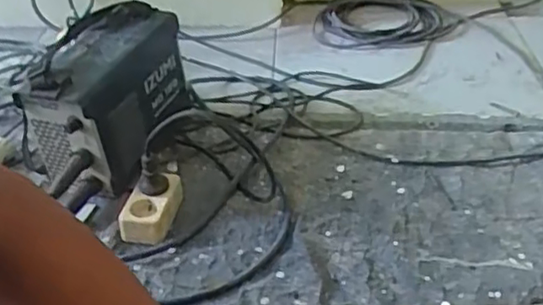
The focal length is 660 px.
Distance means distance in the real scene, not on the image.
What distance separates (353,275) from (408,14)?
2.550 feet

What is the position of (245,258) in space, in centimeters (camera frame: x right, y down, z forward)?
(-3.3, 13.4, 84.2)

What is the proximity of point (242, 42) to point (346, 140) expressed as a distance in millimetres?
376

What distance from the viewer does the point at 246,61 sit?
50.60 inches

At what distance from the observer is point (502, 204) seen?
0.915m

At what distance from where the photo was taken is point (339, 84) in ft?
3.900

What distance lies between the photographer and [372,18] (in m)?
1.403

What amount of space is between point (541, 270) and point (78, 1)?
101.5 cm

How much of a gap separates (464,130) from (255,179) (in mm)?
356

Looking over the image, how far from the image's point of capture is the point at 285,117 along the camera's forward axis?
1.100 metres

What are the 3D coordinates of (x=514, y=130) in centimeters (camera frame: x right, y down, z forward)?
(39.3, -3.6, 106.3)

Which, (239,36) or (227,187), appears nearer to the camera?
(227,187)

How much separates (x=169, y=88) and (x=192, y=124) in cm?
7.1

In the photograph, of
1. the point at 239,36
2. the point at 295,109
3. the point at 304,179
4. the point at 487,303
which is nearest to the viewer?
the point at 487,303

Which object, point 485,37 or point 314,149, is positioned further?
point 485,37

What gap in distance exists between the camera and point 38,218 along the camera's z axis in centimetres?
39.3

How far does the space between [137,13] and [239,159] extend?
0.271 meters

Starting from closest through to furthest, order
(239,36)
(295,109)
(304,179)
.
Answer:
1. (304,179)
2. (295,109)
3. (239,36)

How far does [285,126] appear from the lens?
1085 millimetres

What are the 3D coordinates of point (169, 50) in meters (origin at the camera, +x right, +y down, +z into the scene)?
(-0.151, -0.151, 0.980)

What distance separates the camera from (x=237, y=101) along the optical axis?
114.2 centimetres

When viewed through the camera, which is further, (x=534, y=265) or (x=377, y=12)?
(x=377, y=12)

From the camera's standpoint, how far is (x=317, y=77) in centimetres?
120.4
